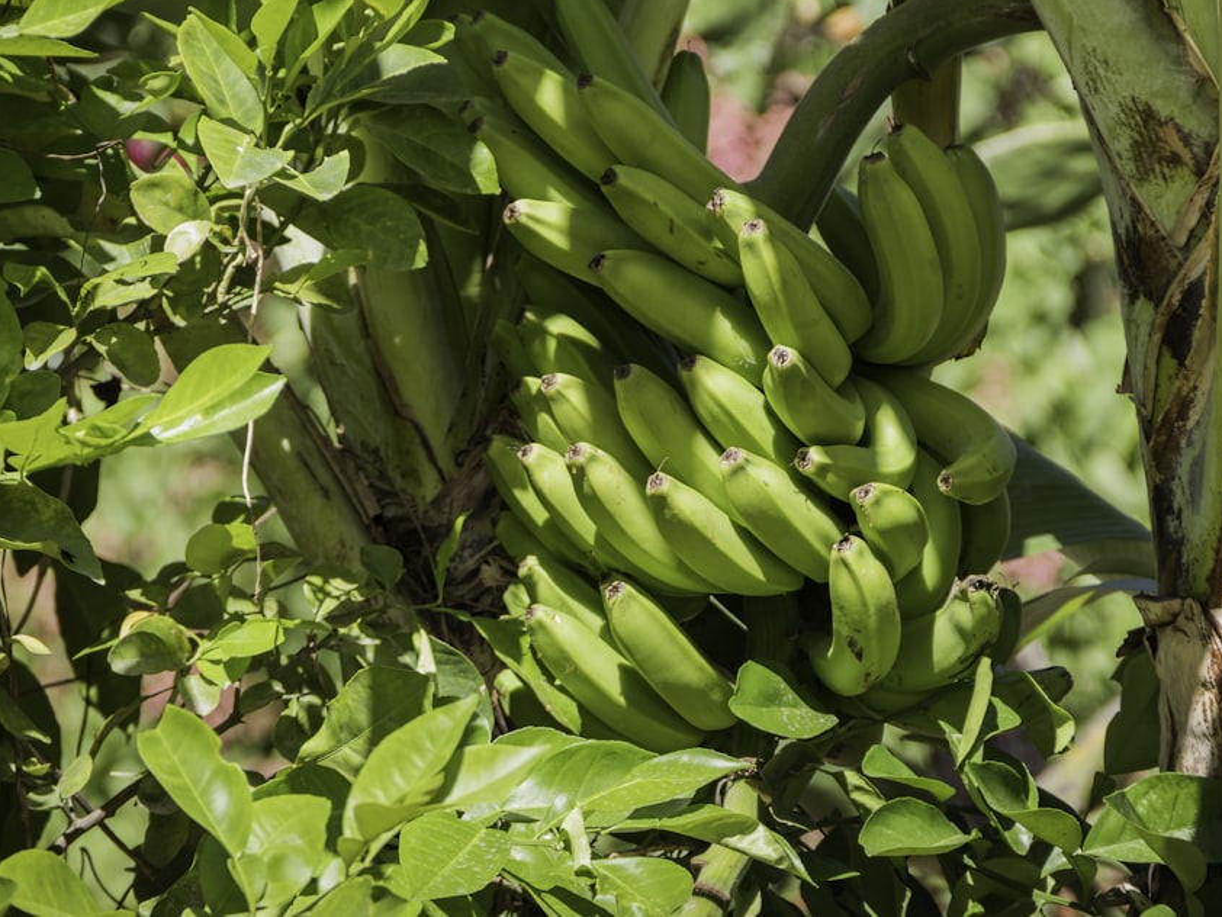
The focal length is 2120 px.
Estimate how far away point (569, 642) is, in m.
1.427
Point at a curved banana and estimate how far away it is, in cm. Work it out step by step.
Position in the image: (897, 266)
Endpoints: (883, 153), (907, 362)
Apparent size = sqrt((907 - 883)**2 + (362 - 153)**2) = 210 px
Actual size ~ 14.3 cm
Depth = focal length * actual size / apparent size = 2120 * 14.3 / 210 = 144.4 cm
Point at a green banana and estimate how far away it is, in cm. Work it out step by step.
Position in the image: (944, 231)
Endpoints: (920, 129), (958, 350)
Apparent size = sqrt((958 - 920)**2 + (350 - 129)**2) = 224 px
Actual size ~ 15.5 cm
Depth = focal length * actual size / apparent size = 2120 * 15.5 / 224 = 146.7 cm
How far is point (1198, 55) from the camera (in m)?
1.379
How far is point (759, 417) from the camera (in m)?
1.421
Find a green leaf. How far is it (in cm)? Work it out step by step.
Position in the image: (199, 776)
Endpoints: (160, 717), (245, 846)
Apparent size = sqrt((245 - 160)**2 + (846 - 717)**2) = 154 px
Actual size ~ 7.6 cm
Depth = focal length * actual size / apparent size = 2120 * 7.6 / 154 = 104.6 cm
